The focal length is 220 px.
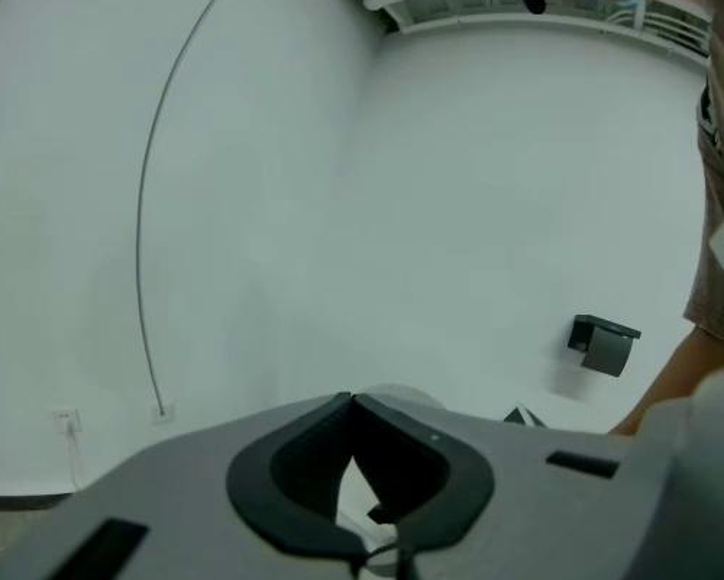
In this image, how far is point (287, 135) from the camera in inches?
28.85

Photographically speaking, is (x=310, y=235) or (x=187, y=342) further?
(x=310, y=235)

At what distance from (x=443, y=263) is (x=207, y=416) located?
106.4 cm

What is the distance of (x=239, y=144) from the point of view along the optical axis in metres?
0.592

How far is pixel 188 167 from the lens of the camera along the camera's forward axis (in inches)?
19.10

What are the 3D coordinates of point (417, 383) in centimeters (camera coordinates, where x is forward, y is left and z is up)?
(73.3, -20.0, -33.3)

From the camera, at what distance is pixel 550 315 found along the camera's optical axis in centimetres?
56.0

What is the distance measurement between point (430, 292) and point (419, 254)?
0.484ft

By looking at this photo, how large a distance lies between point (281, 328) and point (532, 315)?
3.126 ft

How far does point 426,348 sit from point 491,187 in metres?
0.624

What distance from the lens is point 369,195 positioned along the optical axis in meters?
0.927

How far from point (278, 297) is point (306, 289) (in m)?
0.158

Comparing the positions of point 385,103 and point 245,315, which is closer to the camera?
point 245,315

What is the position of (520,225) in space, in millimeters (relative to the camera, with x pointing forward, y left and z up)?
(631, -531, 215)

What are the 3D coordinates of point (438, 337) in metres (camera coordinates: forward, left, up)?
(0.726, -0.263, -0.162)

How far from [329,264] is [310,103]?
0.736m

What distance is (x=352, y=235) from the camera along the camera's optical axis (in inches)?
37.16

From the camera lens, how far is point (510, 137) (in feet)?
2.141

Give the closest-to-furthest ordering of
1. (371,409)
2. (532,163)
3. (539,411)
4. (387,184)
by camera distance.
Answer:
(371,409), (539,411), (532,163), (387,184)

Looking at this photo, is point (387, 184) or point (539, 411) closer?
point (539, 411)

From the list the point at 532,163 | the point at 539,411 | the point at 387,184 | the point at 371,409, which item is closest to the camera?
the point at 371,409

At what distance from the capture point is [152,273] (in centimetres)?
46.7

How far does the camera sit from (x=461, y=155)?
2.447 feet
